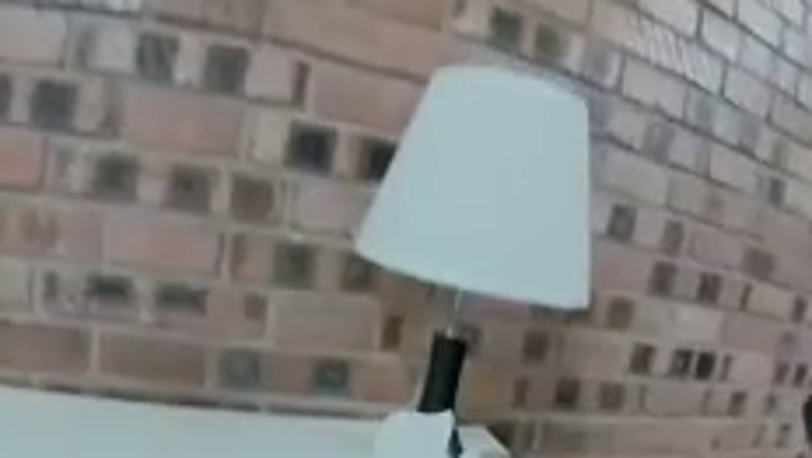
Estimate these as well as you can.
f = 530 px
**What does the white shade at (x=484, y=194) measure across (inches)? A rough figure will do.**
6 in

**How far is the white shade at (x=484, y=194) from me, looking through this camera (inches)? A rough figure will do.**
15 in

